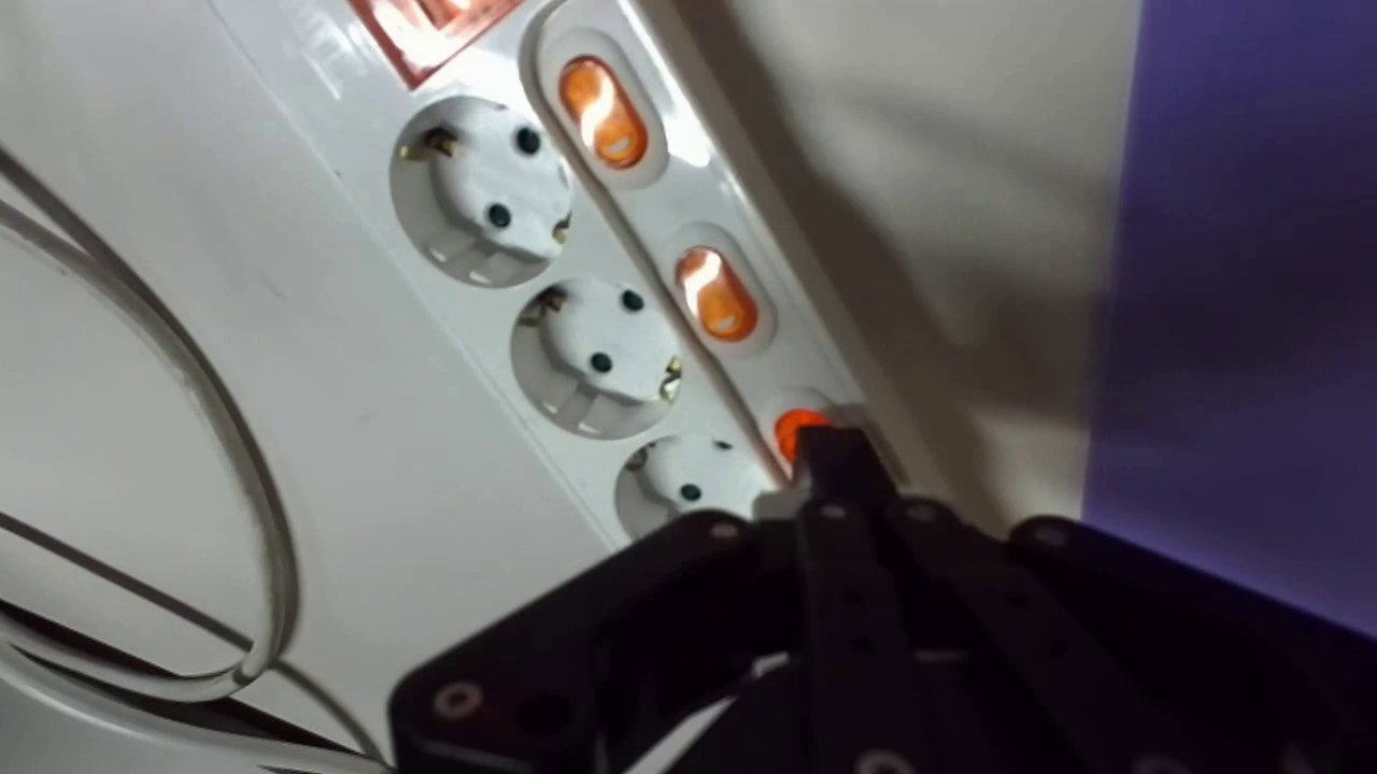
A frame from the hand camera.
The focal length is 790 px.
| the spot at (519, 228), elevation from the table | 0.023 m |
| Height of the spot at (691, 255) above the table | 0.031 m |
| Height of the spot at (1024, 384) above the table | 0.000 m |
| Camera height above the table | 0.191 m |
